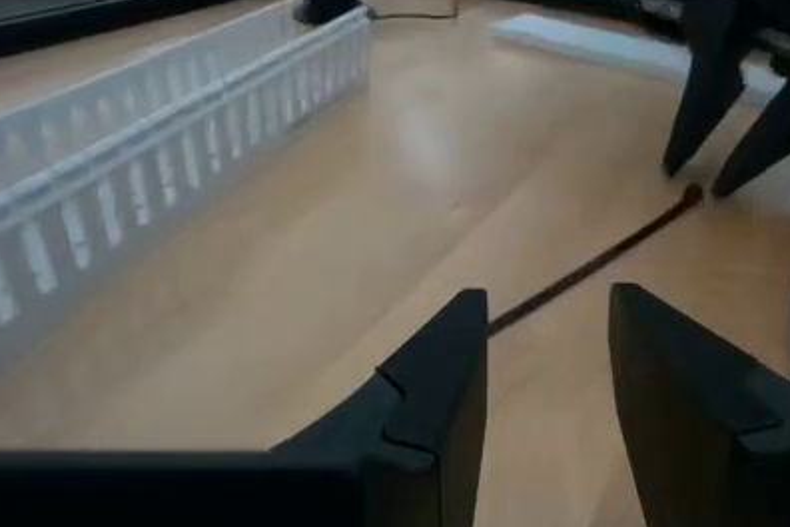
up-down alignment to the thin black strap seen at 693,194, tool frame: down 4.0 centimeters
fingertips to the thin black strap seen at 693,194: 21.0 centimeters
